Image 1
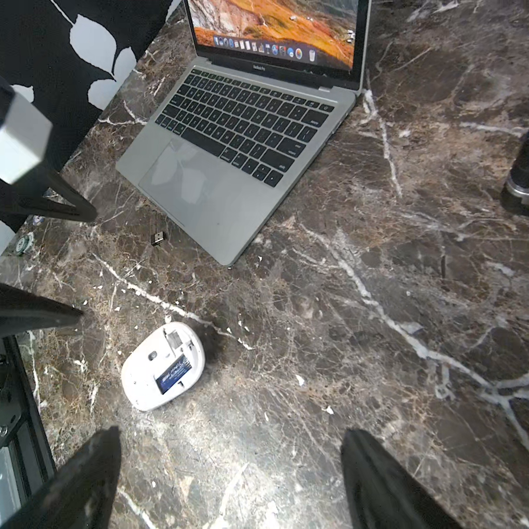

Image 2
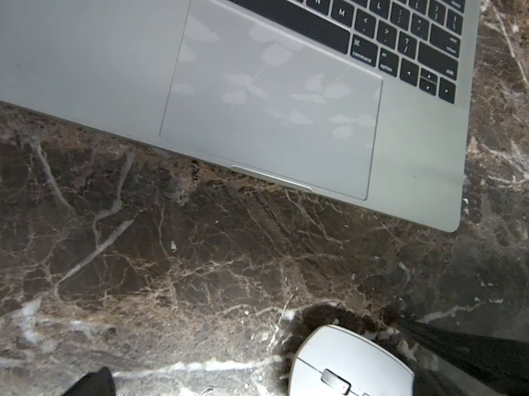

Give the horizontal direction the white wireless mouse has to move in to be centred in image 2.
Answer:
left
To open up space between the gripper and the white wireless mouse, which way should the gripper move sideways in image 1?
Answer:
right
